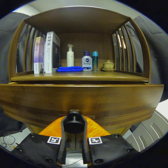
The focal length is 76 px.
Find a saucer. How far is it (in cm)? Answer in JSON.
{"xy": [108, 70], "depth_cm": 43.1}
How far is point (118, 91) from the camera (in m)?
0.128
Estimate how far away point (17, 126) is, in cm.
61.6
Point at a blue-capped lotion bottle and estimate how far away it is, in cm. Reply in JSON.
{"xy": [86, 61], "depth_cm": 41.6}
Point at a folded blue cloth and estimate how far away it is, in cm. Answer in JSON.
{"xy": [70, 69], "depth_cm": 38.6}
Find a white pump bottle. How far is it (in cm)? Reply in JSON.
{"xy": [70, 56], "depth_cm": 41.8}
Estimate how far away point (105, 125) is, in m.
0.151
